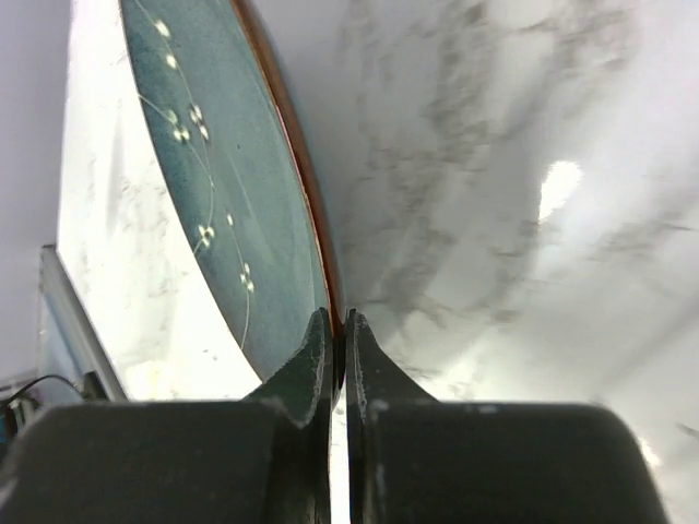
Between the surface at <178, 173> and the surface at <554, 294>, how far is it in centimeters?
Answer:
That's roughly 21.1 centimetres.
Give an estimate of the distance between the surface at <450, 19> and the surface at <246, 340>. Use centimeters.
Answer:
It's about 19.5 centimetres.
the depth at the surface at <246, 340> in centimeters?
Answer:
Its depth is about 25.5 centimetres.
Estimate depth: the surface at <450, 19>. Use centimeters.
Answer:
About 14.9 centimetres from the camera.
